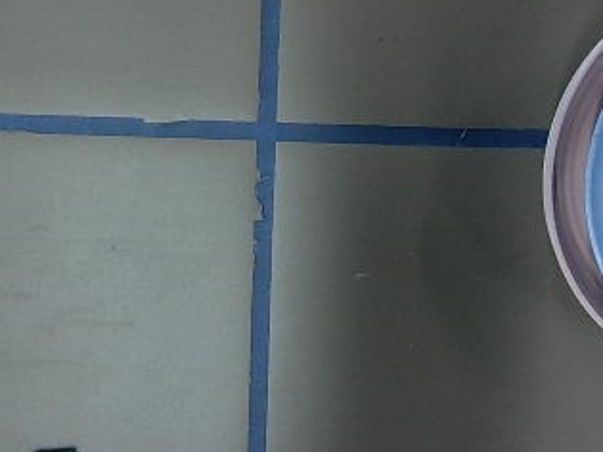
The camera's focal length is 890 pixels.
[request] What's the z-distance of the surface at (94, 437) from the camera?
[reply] ~49.2 cm.
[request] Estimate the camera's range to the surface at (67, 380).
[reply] ~48.6 cm.
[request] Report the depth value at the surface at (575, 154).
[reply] ~44.9 cm.
